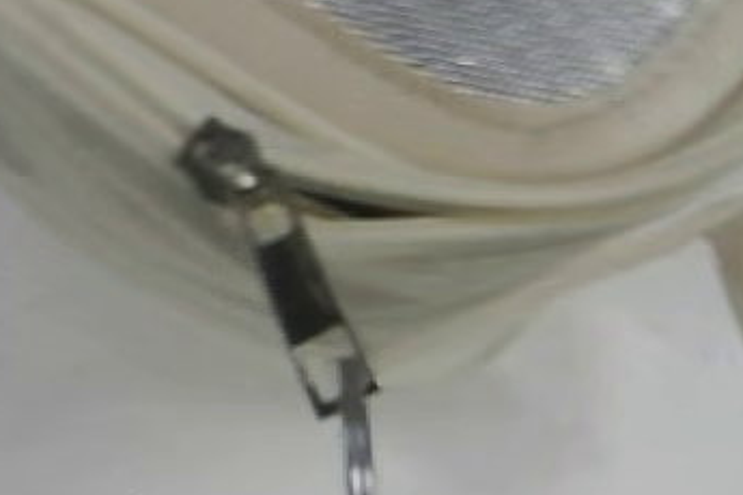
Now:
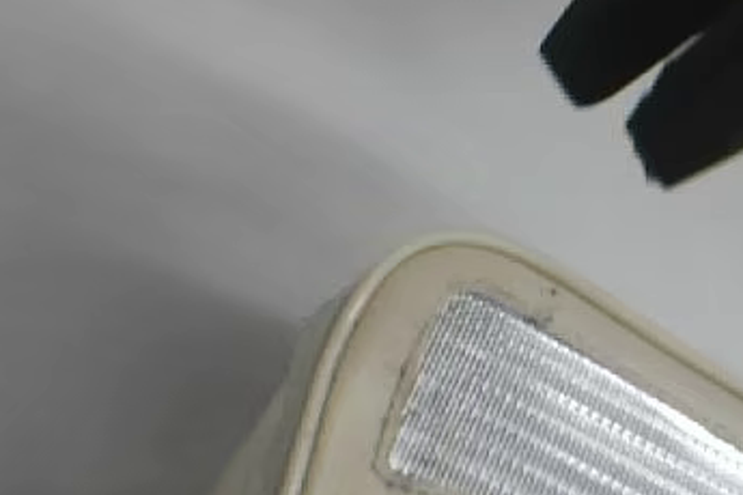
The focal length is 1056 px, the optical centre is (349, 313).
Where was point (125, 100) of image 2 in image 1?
out of view
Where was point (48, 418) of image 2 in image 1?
out of view
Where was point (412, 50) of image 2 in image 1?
out of view
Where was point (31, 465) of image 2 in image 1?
out of view
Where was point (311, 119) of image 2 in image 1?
out of view
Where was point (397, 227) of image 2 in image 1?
out of view
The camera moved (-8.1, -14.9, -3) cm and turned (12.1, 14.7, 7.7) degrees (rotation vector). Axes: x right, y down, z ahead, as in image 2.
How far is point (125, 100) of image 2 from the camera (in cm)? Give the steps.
Match in image 1: out of view, so can't triangulate
Estimated depth ≈ 41.5 cm
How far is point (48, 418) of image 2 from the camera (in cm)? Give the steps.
Match in image 1: out of view, so can't triangulate
Estimated depth ≈ 35.4 cm
